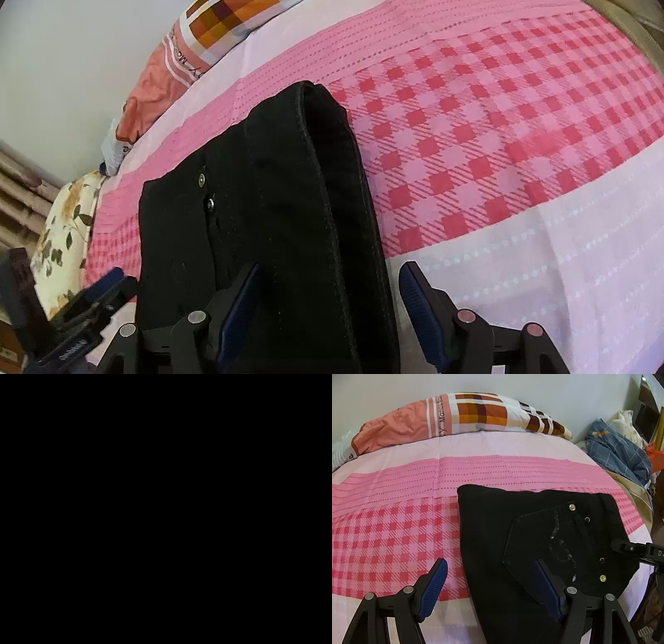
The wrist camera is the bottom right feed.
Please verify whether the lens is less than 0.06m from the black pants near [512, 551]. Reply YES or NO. NO
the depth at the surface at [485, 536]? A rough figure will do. 0.16m
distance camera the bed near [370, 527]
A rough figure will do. 0.16m
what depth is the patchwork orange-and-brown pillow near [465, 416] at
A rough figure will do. 0.37m
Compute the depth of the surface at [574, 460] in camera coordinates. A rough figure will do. 0.44m
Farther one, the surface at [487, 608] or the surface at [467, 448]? the surface at [467, 448]
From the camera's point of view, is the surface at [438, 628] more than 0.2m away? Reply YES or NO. NO
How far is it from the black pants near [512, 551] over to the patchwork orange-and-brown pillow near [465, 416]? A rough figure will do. 0.42m
